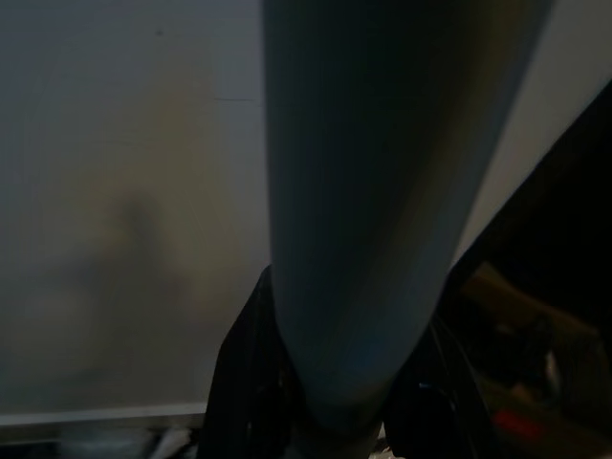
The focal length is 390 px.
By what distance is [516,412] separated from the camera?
801mm

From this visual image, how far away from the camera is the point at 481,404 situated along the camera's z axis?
6.7cm

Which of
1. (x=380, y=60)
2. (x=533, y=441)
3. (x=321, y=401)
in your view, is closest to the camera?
(x=380, y=60)

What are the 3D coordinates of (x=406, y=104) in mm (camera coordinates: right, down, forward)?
(11, -14, 42)

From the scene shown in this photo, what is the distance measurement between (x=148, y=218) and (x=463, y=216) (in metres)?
0.31

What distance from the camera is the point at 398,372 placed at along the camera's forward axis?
0.06 meters

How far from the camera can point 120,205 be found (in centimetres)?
31.3

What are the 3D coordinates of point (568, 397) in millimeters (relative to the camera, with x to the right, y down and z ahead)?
(648, 414, 947)

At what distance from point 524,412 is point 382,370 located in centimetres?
93.9

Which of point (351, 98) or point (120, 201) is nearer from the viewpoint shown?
point (351, 98)

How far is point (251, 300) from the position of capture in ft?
0.27

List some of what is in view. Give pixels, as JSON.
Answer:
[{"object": "pole", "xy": [363, 191]}]

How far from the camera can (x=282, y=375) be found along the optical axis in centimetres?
6.6

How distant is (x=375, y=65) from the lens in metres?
0.04

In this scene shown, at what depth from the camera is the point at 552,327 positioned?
38.38 inches

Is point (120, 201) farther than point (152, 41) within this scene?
Yes

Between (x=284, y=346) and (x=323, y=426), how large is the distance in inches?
0.74

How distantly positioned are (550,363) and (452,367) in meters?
1.09
